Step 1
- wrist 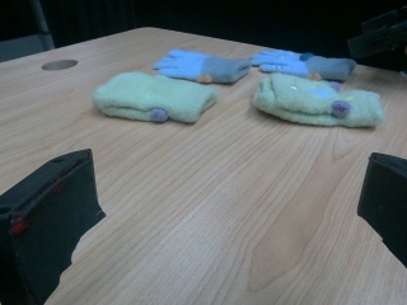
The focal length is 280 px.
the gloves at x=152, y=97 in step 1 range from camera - 26.3cm.
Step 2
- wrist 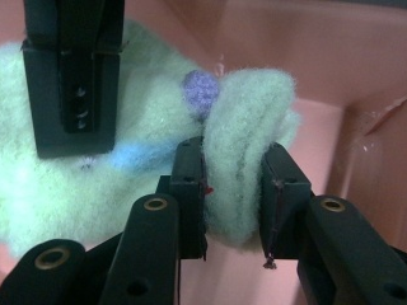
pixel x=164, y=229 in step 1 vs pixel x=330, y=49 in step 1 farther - Pixel x=330, y=49 in step 1.
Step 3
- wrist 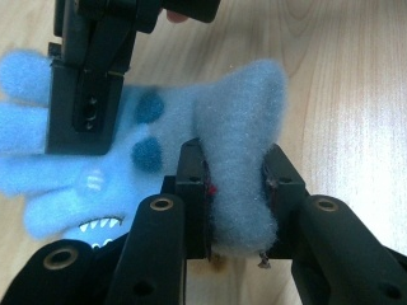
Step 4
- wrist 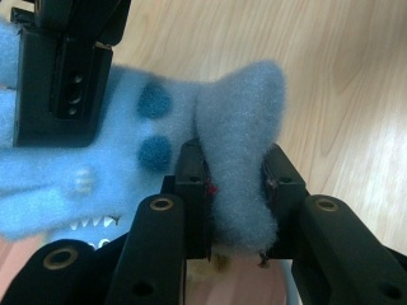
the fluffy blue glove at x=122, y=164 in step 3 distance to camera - 9.9cm.
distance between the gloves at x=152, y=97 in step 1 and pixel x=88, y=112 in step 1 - 7.0cm.
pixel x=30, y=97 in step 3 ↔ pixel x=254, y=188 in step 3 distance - 9.3cm.
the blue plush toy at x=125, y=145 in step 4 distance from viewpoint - 11.1cm.
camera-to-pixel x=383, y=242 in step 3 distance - 11.8cm.
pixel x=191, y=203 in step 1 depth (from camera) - 17.6cm.
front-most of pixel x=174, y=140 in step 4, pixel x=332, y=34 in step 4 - Pixel x=174, y=140 in step 4.
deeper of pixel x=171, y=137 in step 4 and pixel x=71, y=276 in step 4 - Pixel x=171, y=137 in step 4.
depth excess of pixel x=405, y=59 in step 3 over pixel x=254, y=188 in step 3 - 7.1cm.
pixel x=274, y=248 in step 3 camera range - 7.8cm.
